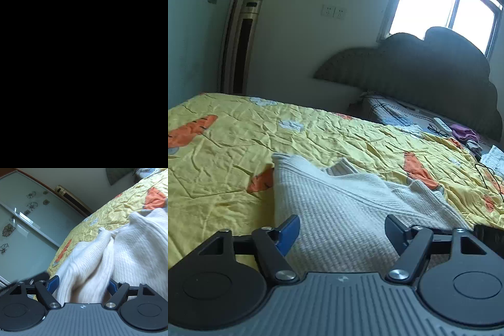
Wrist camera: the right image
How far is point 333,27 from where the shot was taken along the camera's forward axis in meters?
1.093

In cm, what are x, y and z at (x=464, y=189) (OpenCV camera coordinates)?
(33.3, 5.4, 42.3)

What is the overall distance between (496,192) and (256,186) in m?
0.712

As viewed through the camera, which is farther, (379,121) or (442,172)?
(379,121)

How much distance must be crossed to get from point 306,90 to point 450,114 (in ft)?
4.053

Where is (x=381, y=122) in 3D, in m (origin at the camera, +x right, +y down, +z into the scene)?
(0.226, -0.227, 0.934)

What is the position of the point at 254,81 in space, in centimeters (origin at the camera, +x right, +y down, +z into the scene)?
(-59.8, -63.4, 122.3)

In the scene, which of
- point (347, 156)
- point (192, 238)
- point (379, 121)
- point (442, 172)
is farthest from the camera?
point (379, 121)

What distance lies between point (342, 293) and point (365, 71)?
144.6 centimetres

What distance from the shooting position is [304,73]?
4.145ft

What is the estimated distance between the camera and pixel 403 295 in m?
0.048

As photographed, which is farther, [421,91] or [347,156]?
[421,91]

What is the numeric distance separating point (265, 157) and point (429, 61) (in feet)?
4.757

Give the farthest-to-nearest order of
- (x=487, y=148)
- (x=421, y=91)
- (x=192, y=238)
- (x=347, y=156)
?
(x=421, y=91) → (x=487, y=148) → (x=347, y=156) → (x=192, y=238)

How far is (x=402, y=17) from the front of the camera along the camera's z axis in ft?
3.568

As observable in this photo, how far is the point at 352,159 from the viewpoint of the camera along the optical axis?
43.0 cm

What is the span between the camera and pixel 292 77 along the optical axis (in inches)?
49.76

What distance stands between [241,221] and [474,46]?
192.2cm

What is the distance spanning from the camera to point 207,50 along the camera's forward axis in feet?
2.820

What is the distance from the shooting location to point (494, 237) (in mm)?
116

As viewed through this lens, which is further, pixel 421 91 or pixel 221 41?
pixel 421 91

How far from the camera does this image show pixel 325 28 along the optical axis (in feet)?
3.600

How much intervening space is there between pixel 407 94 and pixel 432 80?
0.806 feet
